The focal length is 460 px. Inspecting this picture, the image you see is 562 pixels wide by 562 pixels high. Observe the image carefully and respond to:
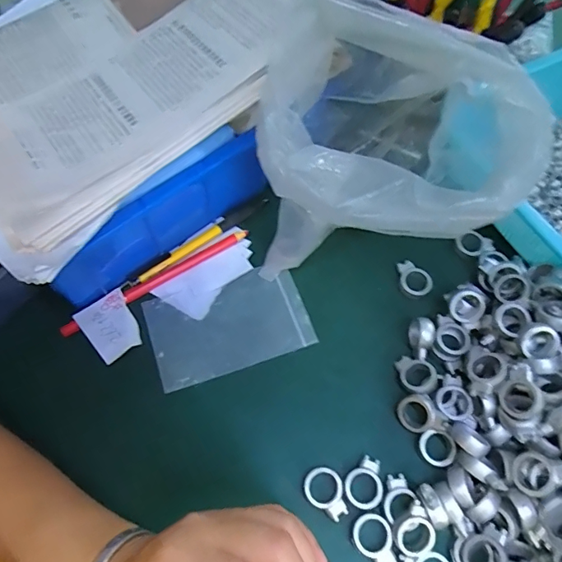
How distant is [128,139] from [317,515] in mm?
283

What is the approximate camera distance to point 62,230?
0.291 meters

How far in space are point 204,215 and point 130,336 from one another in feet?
0.408

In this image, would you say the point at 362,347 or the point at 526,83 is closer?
the point at 526,83

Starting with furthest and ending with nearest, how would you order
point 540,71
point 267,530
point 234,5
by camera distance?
point 540,71 → point 234,5 → point 267,530

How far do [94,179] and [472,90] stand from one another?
0.243 metres

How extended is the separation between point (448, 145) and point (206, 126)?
0.177m

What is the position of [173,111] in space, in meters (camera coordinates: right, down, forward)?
(-0.074, -0.116, 0.314)

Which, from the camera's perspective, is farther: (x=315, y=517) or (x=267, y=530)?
(x=315, y=517)

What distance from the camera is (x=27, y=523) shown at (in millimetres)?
247

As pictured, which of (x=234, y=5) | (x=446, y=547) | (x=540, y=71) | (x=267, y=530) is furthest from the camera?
(x=540, y=71)

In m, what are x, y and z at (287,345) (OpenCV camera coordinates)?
(0.005, 0.051, 0.364)

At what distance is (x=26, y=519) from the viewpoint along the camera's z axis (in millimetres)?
250

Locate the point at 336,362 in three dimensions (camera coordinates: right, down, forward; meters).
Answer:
(0.044, 0.064, 0.359)

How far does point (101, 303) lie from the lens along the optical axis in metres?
0.371

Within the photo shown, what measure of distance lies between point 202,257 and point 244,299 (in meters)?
0.055

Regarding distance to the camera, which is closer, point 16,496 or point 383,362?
point 16,496

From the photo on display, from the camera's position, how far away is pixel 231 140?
348 millimetres

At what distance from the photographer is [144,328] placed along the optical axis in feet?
1.211

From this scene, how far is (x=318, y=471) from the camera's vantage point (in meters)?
0.316

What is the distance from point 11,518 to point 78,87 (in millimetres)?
295

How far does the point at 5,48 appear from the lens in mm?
383

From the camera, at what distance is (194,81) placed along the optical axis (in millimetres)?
331
